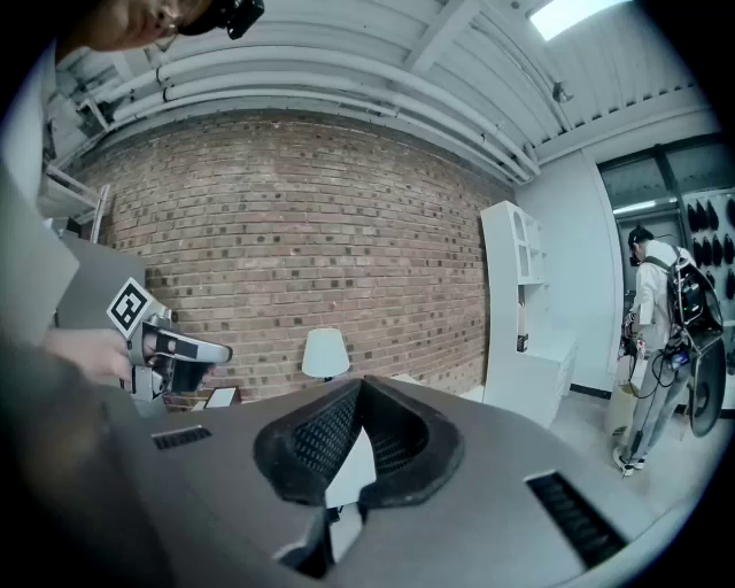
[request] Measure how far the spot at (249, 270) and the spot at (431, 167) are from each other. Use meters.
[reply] Roughly 1.476 meters.
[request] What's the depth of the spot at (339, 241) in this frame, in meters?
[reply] Roughly 0.910 meters.
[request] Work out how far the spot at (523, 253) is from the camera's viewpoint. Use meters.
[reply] Roughly 1.090 meters.
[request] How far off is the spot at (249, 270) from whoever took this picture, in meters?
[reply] Roughly 0.752 meters.
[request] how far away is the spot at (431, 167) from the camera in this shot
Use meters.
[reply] Roughly 1.175 meters.
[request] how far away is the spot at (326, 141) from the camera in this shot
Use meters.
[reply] Roughly 0.889 meters.
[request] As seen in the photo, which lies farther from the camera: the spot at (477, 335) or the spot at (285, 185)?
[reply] The spot at (477, 335).
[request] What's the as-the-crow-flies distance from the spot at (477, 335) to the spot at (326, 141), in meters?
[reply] Roughly 1.829 meters.
